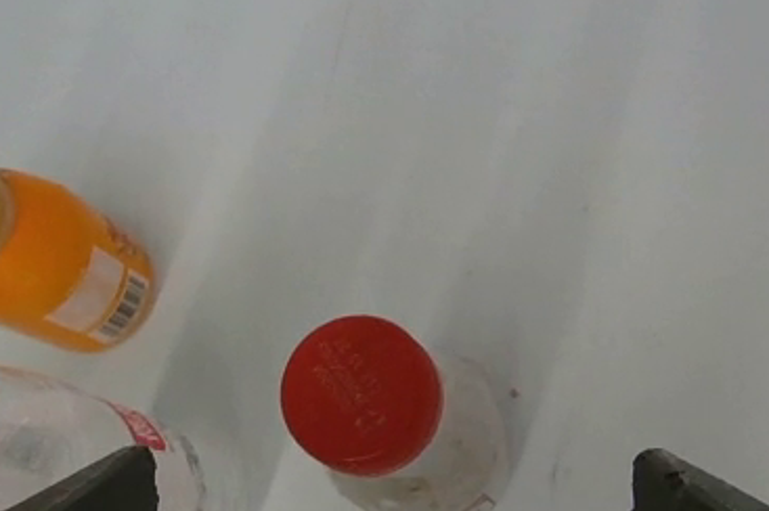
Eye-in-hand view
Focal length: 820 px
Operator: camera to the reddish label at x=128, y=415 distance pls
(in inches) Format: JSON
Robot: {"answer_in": 10.6}
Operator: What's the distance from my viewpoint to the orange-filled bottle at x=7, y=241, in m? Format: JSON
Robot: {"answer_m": 0.296}
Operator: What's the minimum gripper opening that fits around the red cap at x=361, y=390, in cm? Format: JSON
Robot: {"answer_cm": 4.1}
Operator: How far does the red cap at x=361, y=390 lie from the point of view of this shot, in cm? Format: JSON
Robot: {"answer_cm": 20.5}
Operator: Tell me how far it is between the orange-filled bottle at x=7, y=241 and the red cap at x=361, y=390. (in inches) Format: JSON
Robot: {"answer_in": 6.7}
